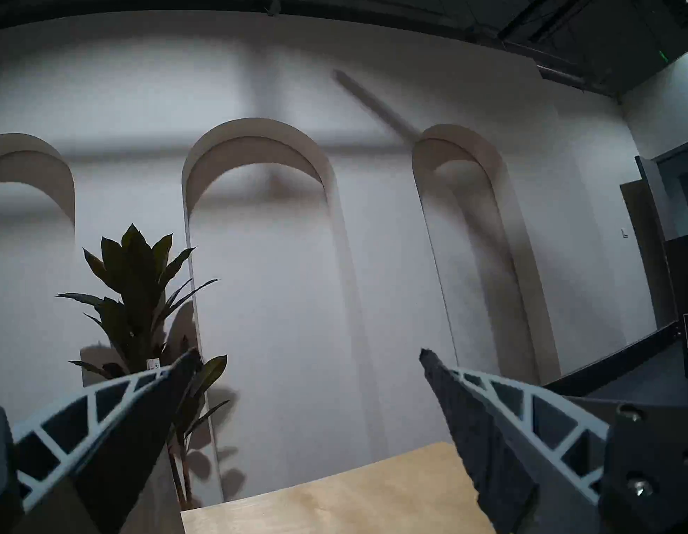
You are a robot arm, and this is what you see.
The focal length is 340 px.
| point [467, 338] distance from lens | 2.1 m |
| point [549, 155] observed depth | 2.5 m |
| point [158, 331] distance from viewpoint | 1.4 m |
| excess range of point [271, 327] relative to point [327, 520] | 1.2 m |
| Distance (point [541, 336], point [271, 327]) | 1.8 m |
| distance point [467, 338] to point [426, 193] | 1.0 m |
